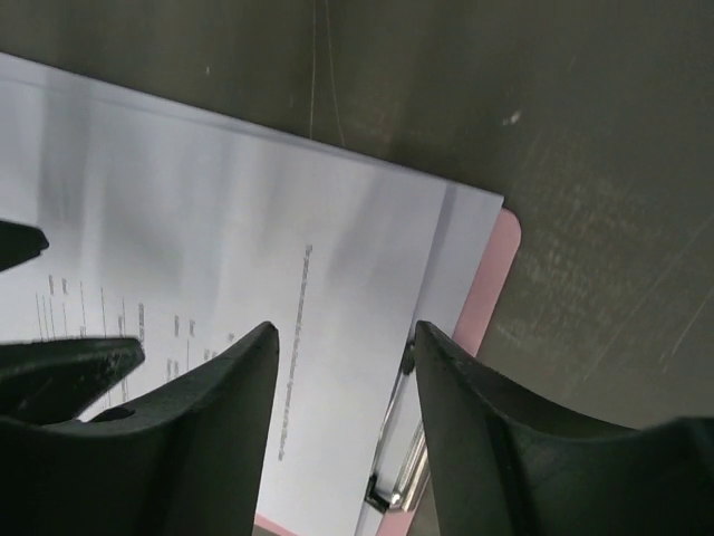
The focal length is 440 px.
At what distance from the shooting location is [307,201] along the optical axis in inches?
7.07

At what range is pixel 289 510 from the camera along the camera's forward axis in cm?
24.7

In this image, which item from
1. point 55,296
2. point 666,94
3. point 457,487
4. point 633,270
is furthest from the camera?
point 55,296

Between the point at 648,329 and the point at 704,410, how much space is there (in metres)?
0.040

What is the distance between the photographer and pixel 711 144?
0.137 meters

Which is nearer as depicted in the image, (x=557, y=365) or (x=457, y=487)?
(x=457, y=487)

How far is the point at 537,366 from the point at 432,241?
67mm

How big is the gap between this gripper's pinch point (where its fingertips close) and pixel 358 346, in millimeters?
50

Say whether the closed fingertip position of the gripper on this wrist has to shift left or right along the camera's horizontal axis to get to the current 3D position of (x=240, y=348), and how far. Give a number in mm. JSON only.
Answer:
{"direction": "left", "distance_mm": 27}

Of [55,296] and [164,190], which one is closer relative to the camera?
[164,190]

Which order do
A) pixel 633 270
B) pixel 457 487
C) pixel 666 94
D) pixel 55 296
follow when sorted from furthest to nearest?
pixel 55 296
pixel 633 270
pixel 666 94
pixel 457 487

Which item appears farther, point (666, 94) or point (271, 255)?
point (271, 255)

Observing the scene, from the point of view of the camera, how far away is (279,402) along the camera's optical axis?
221 mm

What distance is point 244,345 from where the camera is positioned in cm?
11.6

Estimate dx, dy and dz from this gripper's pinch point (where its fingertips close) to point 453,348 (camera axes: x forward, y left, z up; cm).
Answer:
(-3.2, -2.9, 0.0)

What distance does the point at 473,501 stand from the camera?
0.075 m

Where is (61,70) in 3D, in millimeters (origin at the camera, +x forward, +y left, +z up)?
(189, 129, 88)

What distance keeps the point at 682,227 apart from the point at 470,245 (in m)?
0.071

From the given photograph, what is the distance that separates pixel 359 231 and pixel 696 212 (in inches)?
4.62

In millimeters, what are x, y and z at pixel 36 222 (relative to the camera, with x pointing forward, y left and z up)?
(224, 166, 25)

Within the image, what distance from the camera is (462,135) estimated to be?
156mm

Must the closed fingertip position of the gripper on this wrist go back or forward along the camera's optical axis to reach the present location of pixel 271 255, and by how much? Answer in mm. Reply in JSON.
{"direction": "forward", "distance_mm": 44}

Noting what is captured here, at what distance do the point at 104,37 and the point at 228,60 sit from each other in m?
0.058

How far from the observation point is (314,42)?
15.8cm

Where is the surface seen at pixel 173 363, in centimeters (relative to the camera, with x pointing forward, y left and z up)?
(23.1, 9.7, -4.9)

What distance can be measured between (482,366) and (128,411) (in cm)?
7.5

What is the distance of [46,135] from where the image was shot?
0.203 m
